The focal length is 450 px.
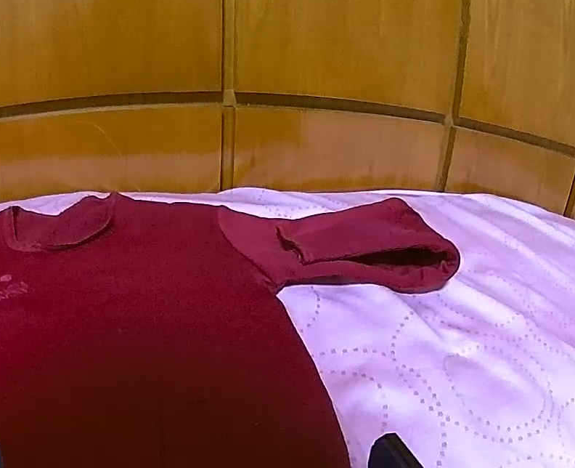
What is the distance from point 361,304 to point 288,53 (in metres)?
0.445

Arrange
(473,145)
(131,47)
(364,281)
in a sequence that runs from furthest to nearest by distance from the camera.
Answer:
(473,145)
(131,47)
(364,281)

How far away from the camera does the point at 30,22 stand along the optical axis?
21.48 inches

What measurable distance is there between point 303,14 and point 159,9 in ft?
0.729

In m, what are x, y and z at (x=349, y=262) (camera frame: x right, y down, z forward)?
(0.061, 0.027, 0.439)

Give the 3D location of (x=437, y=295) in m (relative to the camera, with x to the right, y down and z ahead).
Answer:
(0.165, 0.060, 0.466)

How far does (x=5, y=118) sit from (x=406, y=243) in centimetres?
60.7

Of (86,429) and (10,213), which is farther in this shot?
(10,213)

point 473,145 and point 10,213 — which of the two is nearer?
point 10,213

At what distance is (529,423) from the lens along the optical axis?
297mm

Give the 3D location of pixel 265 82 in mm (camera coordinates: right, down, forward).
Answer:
(-26, -244, 692)

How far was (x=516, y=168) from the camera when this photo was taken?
2.858ft

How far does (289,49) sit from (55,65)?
1.185 ft

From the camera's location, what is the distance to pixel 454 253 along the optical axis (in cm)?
45.1

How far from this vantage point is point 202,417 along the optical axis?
248mm

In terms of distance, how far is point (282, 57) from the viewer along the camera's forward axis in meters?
0.681

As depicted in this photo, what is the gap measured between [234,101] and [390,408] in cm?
53.9

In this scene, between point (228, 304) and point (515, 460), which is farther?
point (228, 304)

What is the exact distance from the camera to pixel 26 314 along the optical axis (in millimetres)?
331

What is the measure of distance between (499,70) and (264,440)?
0.828 meters

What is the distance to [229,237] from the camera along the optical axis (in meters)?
0.496

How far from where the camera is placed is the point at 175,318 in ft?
1.129

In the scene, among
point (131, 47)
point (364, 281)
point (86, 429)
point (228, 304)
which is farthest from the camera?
point (131, 47)
